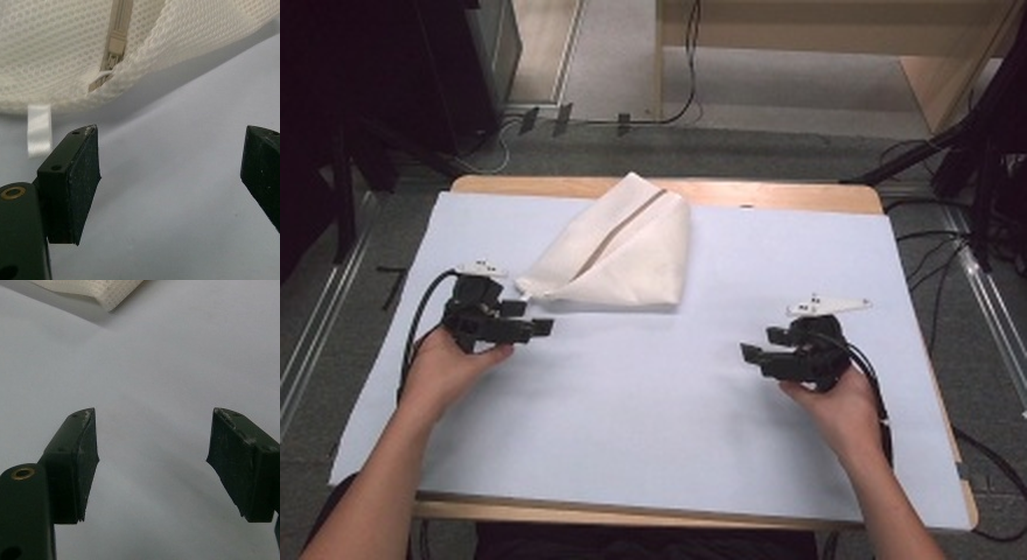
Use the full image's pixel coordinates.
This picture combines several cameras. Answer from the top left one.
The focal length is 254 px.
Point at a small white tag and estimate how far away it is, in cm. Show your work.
Pixel: (39, 128)
Endpoints: (27, 130), (51, 130)
Size in pixels = 51 - 27 = 24 px
Physical size ≈ 1.3 cm
Distance from the camera = focal length · physical size / size in pixels = 254 · 1.3 / 24 = 13.8 cm
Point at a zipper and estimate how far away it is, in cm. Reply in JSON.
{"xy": [114, 44], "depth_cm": 17.4}
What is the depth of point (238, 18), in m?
0.18
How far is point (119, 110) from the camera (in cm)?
16.2
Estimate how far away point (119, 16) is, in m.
0.17
